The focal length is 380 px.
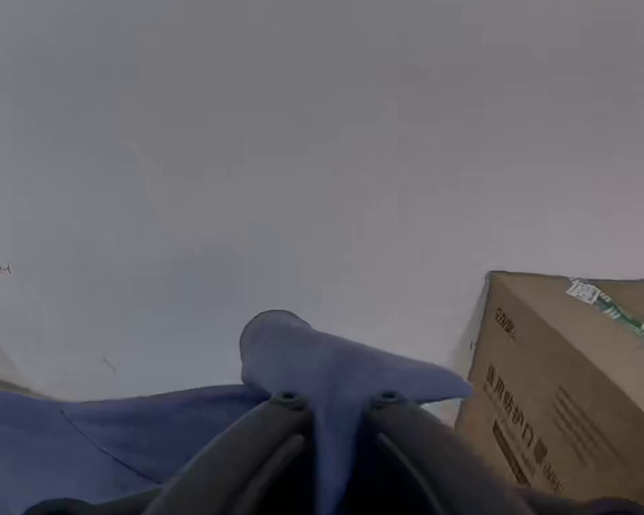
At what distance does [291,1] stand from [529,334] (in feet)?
2.624

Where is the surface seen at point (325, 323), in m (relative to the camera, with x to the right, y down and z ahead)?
(0.008, 0.148, 0.849)

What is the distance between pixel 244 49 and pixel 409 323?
691 millimetres

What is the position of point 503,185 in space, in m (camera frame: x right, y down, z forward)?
(0.393, -0.151, 0.750)

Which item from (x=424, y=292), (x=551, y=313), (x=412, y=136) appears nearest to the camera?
(x=551, y=313)

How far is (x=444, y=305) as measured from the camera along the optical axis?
32.90 inches

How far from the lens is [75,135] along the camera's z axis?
2.403 feet

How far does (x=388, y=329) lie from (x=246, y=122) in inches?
21.58

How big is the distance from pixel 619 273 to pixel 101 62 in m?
1.359

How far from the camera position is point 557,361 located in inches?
20.68

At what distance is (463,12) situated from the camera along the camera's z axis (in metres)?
0.646

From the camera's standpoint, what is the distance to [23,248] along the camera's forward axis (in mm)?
813

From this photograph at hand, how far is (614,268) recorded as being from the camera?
0.785 metres

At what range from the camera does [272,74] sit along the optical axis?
2.292ft

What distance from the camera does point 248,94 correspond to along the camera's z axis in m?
0.711

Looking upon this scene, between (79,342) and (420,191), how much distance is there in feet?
3.078

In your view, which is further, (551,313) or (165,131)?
(165,131)

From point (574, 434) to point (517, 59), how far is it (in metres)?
0.726

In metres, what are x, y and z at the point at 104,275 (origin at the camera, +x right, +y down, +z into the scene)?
(-0.525, 0.053, 0.826)

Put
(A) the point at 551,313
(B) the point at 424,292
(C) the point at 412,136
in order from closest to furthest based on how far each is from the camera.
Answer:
(A) the point at 551,313
(C) the point at 412,136
(B) the point at 424,292

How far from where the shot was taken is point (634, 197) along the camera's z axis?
0.732 m

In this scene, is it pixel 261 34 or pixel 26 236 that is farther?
pixel 26 236

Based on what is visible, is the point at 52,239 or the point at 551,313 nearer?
the point at 551,313
